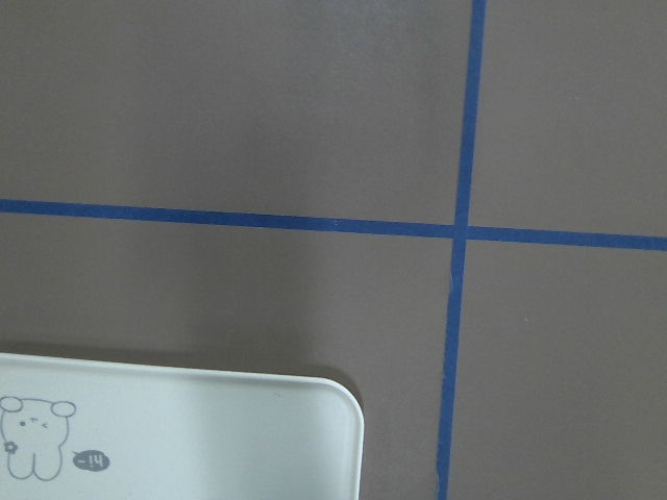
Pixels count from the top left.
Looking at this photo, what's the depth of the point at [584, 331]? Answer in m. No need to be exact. 0.36m
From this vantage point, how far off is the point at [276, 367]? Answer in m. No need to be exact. 0.36m
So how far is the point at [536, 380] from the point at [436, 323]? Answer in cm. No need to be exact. 9cm
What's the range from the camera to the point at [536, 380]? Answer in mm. 360mm
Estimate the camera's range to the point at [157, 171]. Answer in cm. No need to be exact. 37cm
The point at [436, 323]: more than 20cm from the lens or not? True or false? true
